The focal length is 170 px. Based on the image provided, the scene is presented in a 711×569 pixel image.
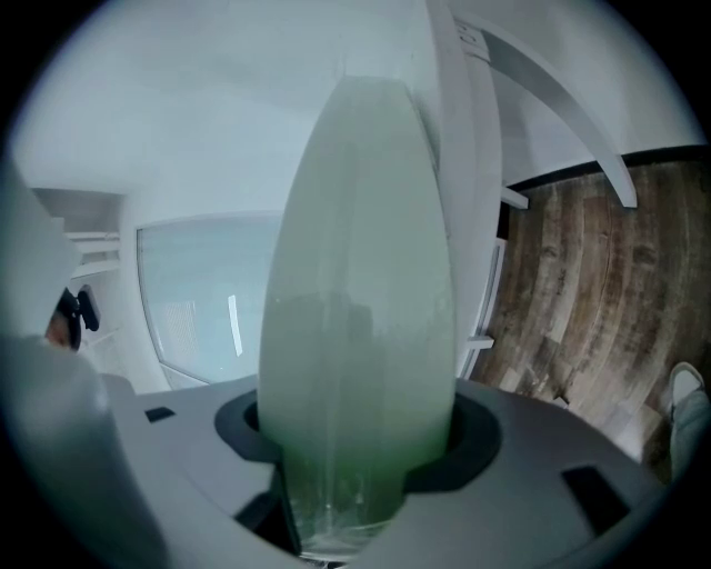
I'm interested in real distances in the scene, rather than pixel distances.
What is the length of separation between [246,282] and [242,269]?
0.223 ft

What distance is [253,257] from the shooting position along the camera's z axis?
71.8 centimetres

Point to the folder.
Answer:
[356,278]

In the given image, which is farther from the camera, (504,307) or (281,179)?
(504,307)

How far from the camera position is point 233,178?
591 mm

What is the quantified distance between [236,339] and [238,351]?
84 mm

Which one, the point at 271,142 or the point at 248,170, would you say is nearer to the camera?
the point at 271,142

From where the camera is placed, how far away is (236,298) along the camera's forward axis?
0.754 m

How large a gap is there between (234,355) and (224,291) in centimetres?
39.6

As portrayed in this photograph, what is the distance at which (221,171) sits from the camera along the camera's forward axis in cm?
55.8

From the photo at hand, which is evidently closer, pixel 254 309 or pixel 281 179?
pixel 281 179

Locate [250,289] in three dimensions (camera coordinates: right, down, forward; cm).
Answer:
(-53.8, 2.4, 74.8)

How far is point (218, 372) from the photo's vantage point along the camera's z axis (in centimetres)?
85.7

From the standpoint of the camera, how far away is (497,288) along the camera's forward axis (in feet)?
2.744

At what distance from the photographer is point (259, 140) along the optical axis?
439mm

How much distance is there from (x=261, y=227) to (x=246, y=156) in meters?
0.320

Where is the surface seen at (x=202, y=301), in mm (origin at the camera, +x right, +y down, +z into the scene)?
(-891, 97, 749)

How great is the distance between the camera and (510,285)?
75.8cm
